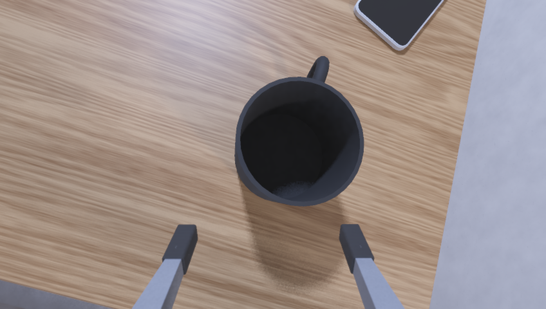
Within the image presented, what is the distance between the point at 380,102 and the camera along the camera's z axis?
29.3cm

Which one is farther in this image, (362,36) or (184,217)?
(362,36)

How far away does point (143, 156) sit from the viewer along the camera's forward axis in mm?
252

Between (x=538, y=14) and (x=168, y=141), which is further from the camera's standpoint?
(x=538, y=14)

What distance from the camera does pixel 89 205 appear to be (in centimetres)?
24.0

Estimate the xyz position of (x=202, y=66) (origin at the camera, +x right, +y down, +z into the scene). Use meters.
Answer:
(-0.069, -0.085, 0.271)

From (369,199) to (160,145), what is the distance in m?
0.21

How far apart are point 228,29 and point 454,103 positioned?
0.25 metres

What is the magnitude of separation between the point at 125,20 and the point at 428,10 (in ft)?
1.04

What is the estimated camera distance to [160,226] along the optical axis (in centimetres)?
24.6

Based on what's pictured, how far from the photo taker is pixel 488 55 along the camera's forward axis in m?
0.76

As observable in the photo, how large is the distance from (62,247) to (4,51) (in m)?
0.18

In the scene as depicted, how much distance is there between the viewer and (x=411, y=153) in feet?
0.95

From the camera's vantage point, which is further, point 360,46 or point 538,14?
point 538,14

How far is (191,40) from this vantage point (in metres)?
0.27

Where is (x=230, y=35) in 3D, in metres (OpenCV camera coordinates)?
(-0.043, -0.120, 0.280)

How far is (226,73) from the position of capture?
0.27m

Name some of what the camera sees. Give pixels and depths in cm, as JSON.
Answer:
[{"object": "mug", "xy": [299, 140], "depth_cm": 27.1}]
